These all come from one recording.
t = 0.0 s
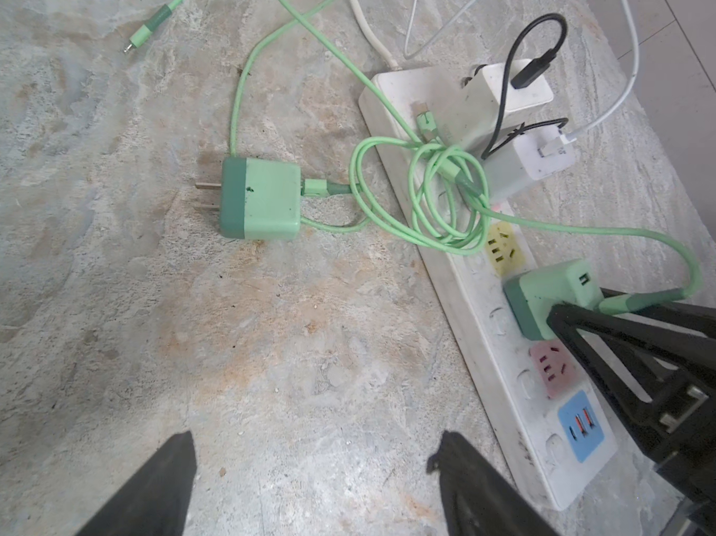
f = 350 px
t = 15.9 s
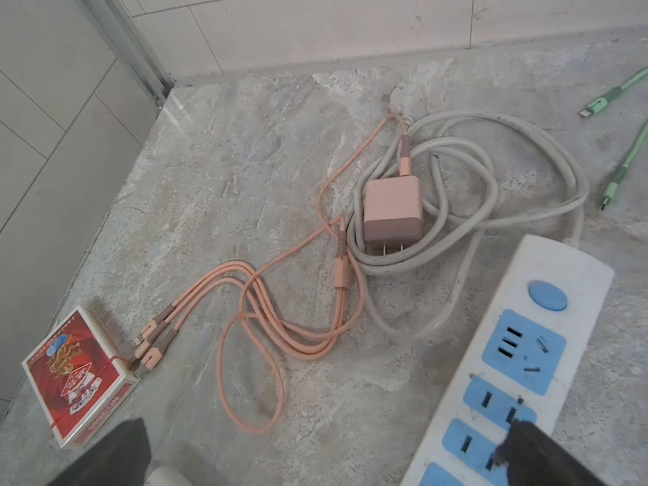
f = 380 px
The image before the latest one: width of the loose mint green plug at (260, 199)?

Roughly 2 inches.

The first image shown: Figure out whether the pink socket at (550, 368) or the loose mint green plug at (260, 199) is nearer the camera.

Closer: the loose mint green plug

